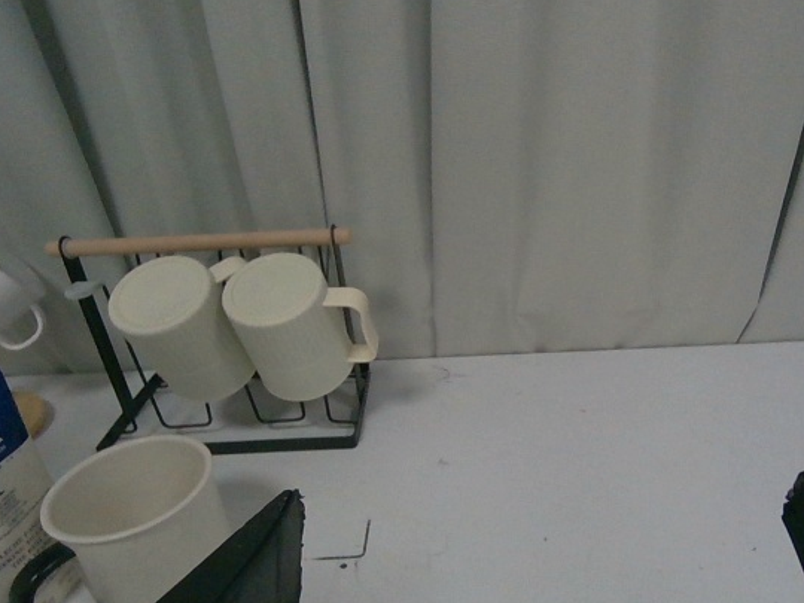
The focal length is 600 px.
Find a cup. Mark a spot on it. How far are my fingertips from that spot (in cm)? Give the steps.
Where the fingertips would meet: pixel (519, 493), depth ≈ 10.0 cm
Cup: pixel (282, 307), depth ≈ 42.4 cm
Ahead = object depth − fingertip depth = 42.4 − 10.0 = 32.4 cm
Right of the fingertips ≈ -14.4 cm
Down from the fingertips ≈ -6.0 cm
Total distance = √(ahead² + right² + down²) = √(32.4² + (-14.4)² + (-6.0)²) = 36.0 cm
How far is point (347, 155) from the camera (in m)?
0.507
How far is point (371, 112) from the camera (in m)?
0.492
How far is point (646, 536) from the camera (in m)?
0.428
